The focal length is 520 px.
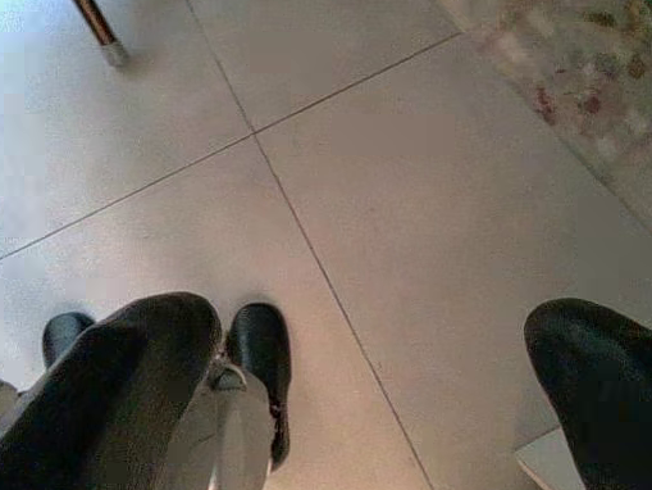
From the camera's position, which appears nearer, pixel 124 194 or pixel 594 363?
pixel 594 363

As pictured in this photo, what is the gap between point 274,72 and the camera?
2.107 feet

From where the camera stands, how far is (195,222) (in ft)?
2.086

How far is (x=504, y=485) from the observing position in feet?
2.096

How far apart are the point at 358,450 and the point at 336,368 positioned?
10.5 centimetres

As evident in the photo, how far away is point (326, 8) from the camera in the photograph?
0.647 metres

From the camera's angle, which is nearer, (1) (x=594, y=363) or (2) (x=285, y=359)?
(1) (x=594, y=363)

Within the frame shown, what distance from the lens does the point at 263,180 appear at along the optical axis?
0.638 m

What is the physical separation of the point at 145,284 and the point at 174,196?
0.113 metres

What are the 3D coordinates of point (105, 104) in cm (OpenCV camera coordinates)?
(-27.0, -17.2, 63.9)

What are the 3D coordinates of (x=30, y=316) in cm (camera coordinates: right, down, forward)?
(-36.1, 8.7, 63.1)

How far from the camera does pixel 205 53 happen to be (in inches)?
25.27

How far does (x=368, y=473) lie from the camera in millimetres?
633

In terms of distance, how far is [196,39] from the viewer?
2.107ft

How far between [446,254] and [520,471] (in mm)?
290

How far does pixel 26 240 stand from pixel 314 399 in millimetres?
404

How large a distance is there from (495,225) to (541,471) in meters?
0.293

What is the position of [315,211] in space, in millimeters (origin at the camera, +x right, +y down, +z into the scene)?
(-12, -41, 638)

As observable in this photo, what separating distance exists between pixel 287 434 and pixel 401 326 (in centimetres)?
19.1

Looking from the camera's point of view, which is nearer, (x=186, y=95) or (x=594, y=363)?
(x=594, y=363)

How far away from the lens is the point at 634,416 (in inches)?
2.76
